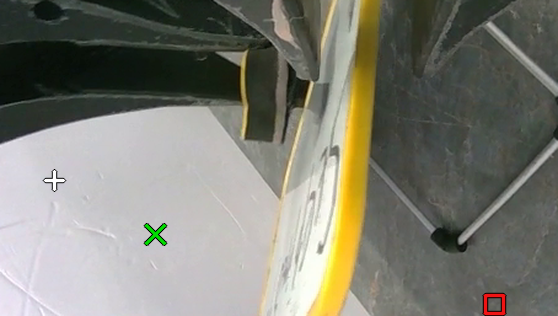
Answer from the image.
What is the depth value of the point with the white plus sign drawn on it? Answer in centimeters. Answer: 62 cm
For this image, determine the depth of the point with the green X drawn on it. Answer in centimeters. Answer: 58 cm
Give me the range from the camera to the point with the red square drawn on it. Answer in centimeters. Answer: 33 cm
